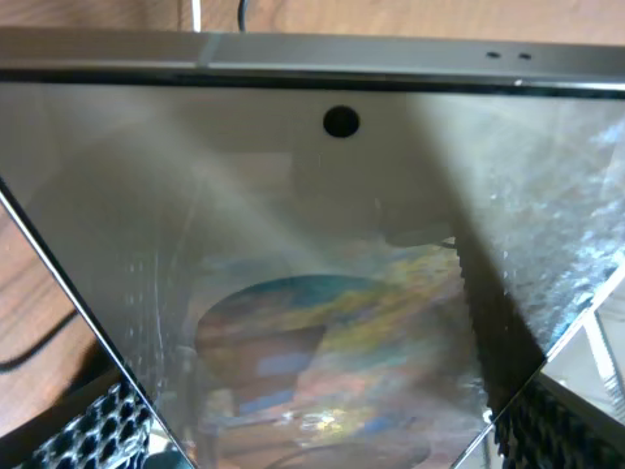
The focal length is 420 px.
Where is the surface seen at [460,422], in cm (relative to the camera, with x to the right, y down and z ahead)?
(3.3, 4.2, 9.3)

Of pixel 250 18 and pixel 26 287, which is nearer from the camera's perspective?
pixel 26 287

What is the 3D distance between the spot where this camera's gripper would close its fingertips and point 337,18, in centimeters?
75.8

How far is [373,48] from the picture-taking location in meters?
0.05

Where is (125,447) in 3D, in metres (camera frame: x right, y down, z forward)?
(-0.037, 0.042, 0.084)

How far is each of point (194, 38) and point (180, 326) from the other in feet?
0.15

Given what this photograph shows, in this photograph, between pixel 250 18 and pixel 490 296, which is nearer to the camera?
pixel 490 296

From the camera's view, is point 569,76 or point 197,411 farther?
point 197,411

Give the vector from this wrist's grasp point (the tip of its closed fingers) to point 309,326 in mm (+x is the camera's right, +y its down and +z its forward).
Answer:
(-3, -19, -25)

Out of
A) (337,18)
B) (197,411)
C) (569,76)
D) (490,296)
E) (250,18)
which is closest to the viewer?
(569,76)

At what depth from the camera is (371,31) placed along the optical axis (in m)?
0.73

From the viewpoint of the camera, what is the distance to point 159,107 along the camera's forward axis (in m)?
0.05

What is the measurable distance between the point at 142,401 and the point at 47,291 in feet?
0.93

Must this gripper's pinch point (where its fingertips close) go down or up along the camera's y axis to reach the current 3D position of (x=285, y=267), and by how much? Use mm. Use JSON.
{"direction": "up", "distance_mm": 29}

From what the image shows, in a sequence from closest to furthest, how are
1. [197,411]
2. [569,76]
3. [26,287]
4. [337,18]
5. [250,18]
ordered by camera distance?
[569,76] → [197,411] → [26,287] → [250,18] → [337,18]

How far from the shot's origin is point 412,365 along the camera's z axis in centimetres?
7.8

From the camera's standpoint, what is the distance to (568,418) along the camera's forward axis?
0.07 m

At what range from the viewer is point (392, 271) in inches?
2.41

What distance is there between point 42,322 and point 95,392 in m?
0.30

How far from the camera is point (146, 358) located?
78mm

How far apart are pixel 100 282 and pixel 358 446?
7.2cm

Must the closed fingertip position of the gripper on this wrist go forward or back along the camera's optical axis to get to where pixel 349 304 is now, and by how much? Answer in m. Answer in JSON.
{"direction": "back", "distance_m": 0.029}

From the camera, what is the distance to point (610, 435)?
6.1 cm

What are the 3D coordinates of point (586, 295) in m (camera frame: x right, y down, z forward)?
(0.042, 0.009, 0.063)

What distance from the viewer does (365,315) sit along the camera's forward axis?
68mm

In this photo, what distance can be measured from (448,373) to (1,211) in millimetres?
284

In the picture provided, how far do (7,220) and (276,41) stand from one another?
28.8 cm
